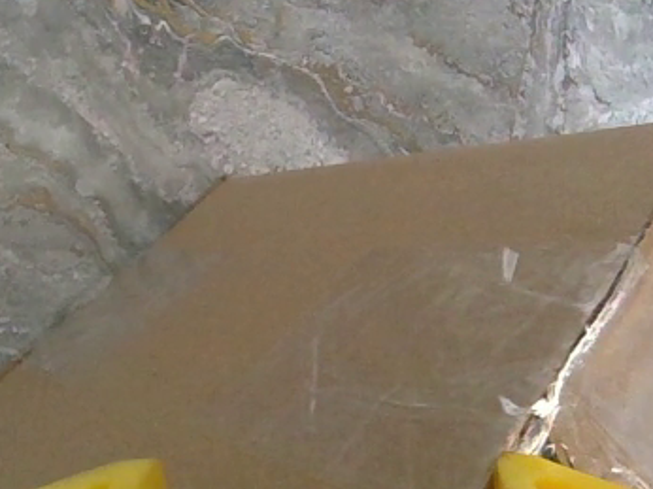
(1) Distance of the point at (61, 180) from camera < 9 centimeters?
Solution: No
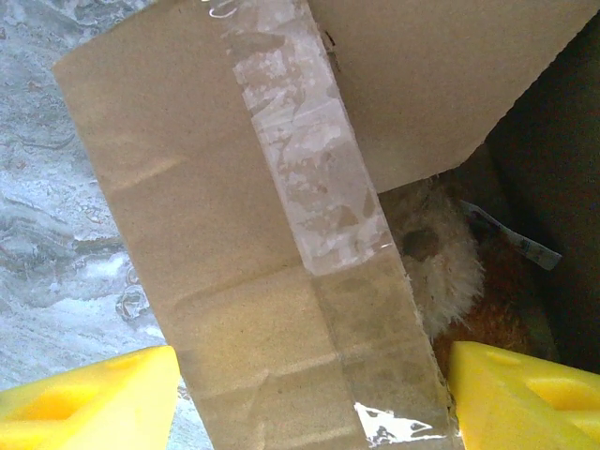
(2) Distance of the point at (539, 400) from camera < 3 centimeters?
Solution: No
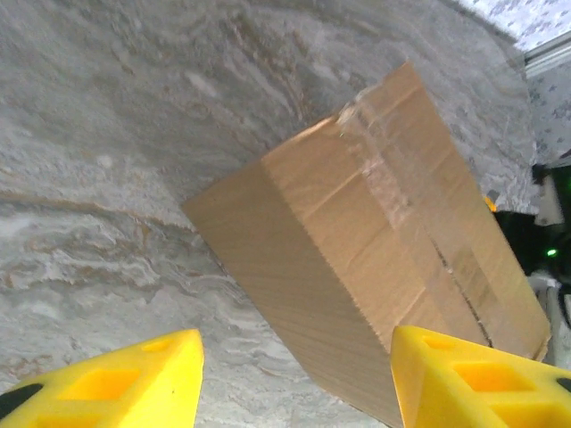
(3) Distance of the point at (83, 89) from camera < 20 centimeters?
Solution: No
